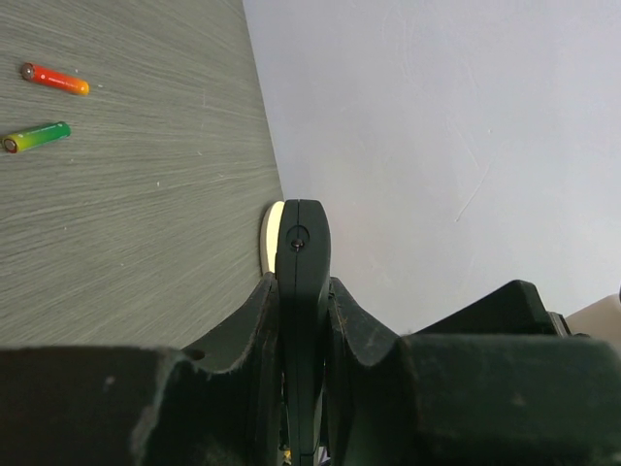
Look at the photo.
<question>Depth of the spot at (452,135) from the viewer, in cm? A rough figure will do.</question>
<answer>67 cm</answer>
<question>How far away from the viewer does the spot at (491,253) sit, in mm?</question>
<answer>707 mm</answer>
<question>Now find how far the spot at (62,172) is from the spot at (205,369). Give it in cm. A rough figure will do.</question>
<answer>26 cm</answer>
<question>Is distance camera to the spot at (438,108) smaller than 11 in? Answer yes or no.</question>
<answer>No</answer>
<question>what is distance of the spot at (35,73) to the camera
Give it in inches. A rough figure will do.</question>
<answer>9 in</answer>
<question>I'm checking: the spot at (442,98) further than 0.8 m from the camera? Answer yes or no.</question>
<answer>No</answer>
